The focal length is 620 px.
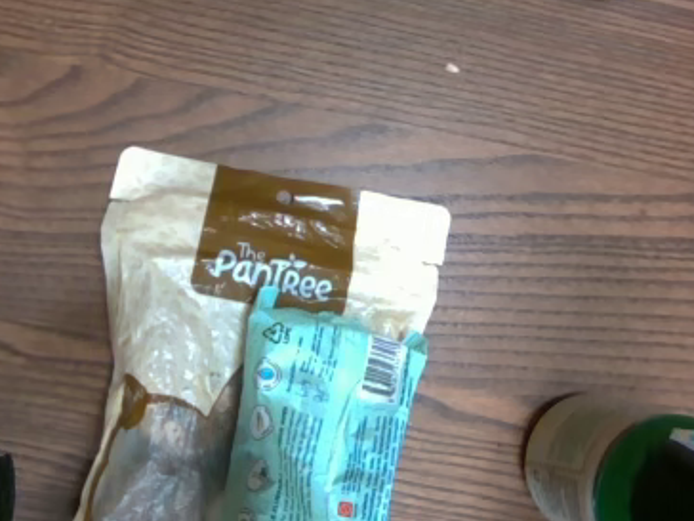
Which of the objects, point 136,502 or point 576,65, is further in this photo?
point 576,65

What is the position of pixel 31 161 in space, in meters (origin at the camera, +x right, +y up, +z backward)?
(-0.145, 0.045, -0.273)

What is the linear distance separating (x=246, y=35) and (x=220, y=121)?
0.045 m

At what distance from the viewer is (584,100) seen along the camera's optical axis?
325mm

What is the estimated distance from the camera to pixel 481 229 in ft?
1.018

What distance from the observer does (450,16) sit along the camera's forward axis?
12.40 inches

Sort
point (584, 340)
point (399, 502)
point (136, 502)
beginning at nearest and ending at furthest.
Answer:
point (136, 502) < point (399, 502) < point (584, 340)

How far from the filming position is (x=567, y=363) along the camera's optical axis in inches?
12.37

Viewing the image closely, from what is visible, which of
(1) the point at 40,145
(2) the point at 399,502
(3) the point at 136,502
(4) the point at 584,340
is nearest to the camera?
(3) the point at 136,502

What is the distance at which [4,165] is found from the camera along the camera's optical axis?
271 mm

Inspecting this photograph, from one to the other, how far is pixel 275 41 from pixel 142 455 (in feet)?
0.651

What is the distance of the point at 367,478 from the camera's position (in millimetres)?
242

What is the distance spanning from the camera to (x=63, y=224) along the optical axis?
27.4 cm

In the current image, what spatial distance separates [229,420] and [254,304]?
50 millimetres

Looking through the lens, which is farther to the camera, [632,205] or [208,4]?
[632,205]

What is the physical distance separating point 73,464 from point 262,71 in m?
0.201

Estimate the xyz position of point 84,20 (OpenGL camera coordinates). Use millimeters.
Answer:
(-124, 113, -282)

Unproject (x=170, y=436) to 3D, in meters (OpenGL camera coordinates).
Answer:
(-0.072, -0.071, -0.246)

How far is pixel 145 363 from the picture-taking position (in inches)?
9.76

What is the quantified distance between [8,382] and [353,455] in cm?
15.6

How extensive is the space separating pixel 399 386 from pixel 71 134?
186mm

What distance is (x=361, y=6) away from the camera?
1.007 ft
